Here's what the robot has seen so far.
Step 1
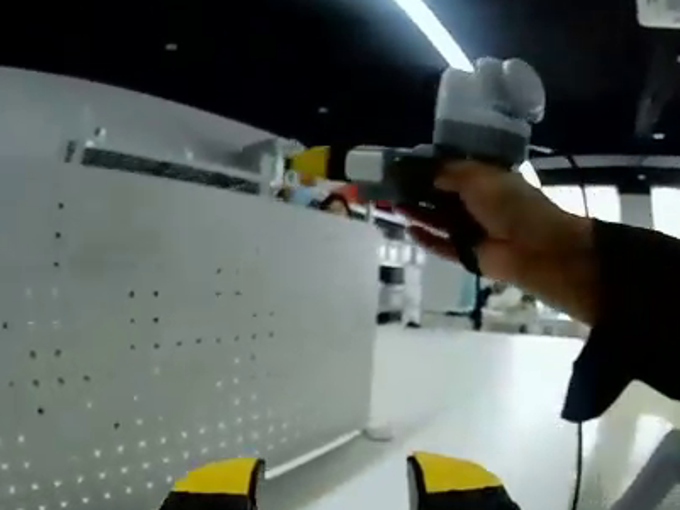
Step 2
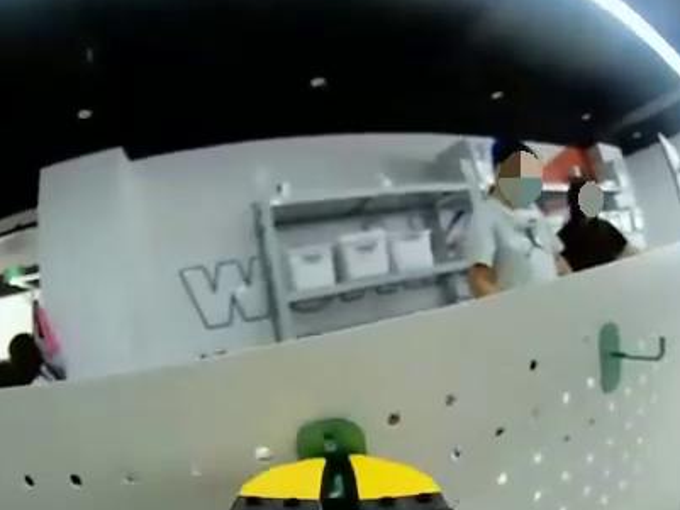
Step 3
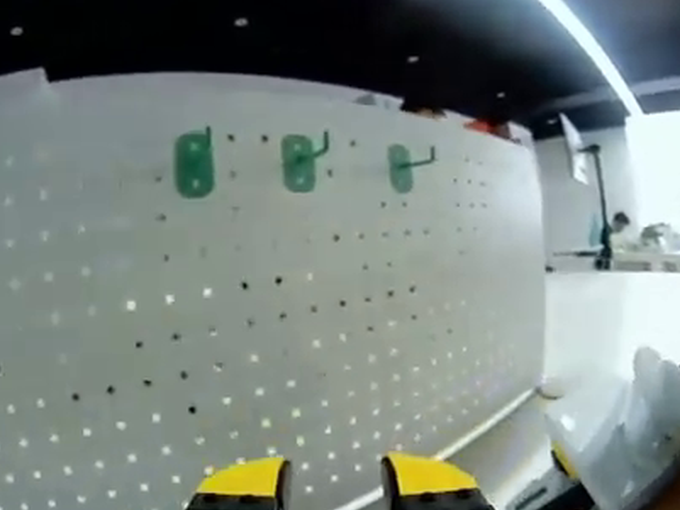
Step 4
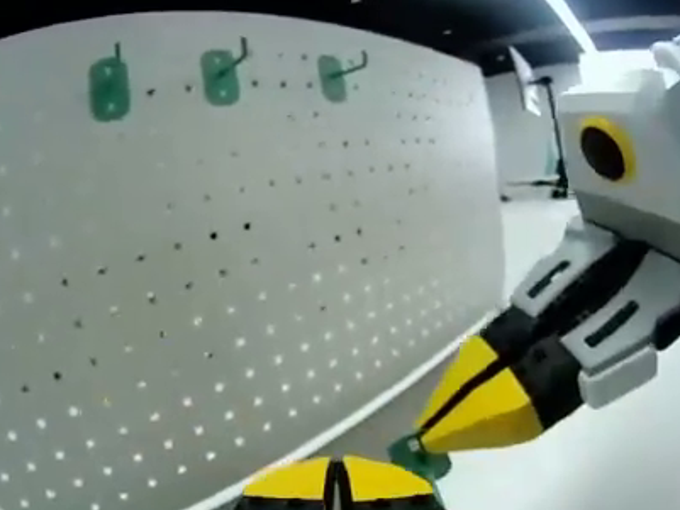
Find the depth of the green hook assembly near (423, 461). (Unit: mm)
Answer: 132 millimetres
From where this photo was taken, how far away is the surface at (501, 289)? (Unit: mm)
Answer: 513 millimetres
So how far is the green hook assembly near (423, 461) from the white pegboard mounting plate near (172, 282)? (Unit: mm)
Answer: 178 millimetres
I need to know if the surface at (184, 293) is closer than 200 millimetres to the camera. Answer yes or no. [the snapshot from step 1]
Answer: no
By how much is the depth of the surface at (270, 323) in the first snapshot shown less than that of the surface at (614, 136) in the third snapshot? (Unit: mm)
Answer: 3373 millimetres
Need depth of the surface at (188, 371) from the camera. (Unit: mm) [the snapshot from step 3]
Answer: 213 millimetres
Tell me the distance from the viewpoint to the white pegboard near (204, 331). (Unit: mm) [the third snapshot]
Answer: 221 millimetres
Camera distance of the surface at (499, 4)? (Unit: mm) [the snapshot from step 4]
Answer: 2855 millimetres
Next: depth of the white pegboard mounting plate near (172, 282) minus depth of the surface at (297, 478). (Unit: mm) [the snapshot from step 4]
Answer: 126 millimetres
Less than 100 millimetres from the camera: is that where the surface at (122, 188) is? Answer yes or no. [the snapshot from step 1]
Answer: no
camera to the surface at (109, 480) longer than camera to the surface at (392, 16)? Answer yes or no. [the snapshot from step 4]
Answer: no
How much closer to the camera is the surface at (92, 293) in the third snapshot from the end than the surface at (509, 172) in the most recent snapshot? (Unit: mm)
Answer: 2539 millimetres
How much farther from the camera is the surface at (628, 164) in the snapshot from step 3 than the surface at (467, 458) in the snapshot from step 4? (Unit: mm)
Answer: 3419 millimetres
